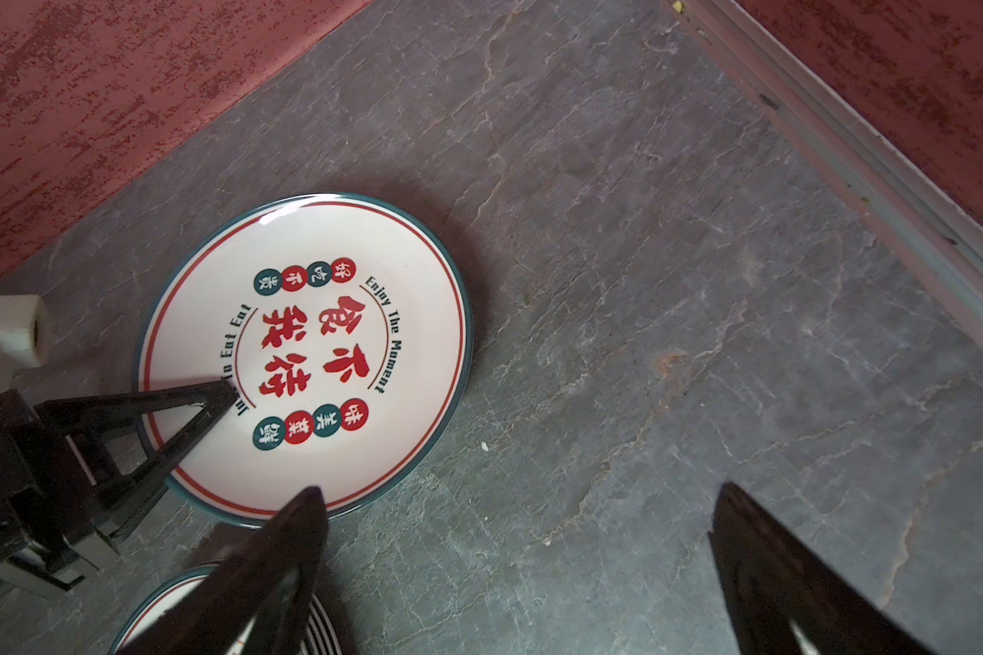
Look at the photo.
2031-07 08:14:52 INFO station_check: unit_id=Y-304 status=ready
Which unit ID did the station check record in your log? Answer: Y-304
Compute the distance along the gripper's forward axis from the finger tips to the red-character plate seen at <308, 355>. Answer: The red-character plate seen at <308, 355> lies ahead of the gripper tips, along the gripper axis, by 17.9 cm.
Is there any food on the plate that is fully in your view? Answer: No, the plate is empty.
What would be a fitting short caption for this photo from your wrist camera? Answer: Black gripper reaching over a decorated plate
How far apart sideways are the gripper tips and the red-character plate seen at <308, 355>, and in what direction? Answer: The left/right displacement of the red-character plate seen at <308, 355> relative to the tool tip is 14.2 cm left.
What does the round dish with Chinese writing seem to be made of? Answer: Glazed ceramic
